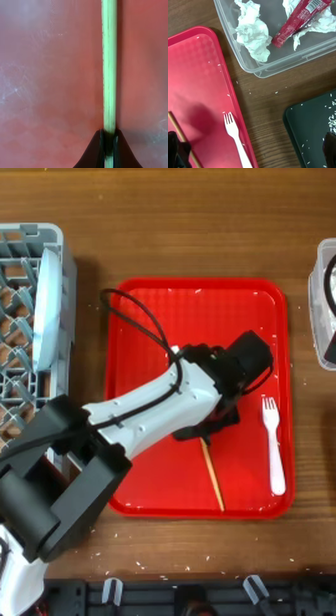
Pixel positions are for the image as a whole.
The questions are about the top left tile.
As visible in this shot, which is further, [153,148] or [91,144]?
[153,148]

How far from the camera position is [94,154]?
6.4cm

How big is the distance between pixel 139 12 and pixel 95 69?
3.5 centimetres

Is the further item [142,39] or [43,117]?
[43,117]

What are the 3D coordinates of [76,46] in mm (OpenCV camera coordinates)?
(-3, -19, 78)

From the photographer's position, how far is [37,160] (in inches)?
4.39

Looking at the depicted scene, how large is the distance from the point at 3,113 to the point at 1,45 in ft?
0.135

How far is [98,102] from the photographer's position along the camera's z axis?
3.46 inches

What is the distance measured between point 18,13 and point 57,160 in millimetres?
93

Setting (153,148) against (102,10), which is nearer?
(102,10)

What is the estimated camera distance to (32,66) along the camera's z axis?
87 mm

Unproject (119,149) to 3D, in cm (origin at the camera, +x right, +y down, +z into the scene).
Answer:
(1.6, 2.9, 6.6)

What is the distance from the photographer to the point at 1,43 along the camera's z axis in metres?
0.085

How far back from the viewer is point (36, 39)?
0.081 m

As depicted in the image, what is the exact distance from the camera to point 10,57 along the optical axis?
8.7 centimetres

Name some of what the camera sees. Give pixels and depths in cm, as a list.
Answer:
- thin wooden chopstick [108, 70]: 7.7 cm

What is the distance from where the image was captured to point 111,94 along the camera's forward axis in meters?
0.082

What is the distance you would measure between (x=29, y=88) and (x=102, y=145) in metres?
0.052
